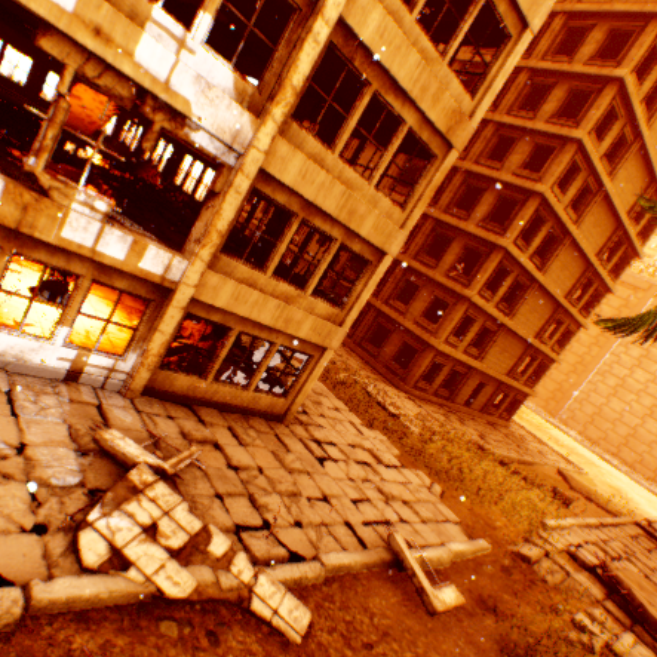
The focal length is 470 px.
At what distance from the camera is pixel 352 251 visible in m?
12.4

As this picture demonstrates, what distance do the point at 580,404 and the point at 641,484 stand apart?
15.3 meters

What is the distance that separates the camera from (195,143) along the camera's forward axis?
8.85 metres

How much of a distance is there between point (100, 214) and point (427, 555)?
1017cm

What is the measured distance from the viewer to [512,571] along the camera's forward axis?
13.3m

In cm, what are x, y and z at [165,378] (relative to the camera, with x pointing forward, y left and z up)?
(1080, 384, -121)

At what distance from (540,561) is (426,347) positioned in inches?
576

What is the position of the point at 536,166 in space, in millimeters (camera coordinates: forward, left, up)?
(31095, -12638, 9769)

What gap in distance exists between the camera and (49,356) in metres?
8.97

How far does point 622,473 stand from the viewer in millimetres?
44537

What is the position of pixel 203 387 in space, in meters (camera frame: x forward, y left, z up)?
(11.58, 3.14, -1.51)

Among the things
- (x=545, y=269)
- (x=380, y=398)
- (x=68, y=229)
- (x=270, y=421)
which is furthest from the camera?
(x=545, y=269)

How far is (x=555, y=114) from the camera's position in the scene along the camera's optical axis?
87.3 feet

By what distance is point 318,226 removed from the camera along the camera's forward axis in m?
11.3

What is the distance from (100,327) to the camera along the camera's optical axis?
475 inches

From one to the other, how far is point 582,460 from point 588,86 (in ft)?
97.1

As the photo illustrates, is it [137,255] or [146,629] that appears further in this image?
[137,255]

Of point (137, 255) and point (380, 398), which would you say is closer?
point (137, 255)

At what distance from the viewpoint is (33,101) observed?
26.8m

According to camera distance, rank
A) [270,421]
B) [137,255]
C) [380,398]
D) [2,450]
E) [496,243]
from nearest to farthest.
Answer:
[2,450] < [137,255] < [270,421] < [380,398] < [496,243]

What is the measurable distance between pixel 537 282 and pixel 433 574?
75.9ft

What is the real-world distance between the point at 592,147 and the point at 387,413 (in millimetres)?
17312

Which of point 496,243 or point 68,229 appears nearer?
point 68,229
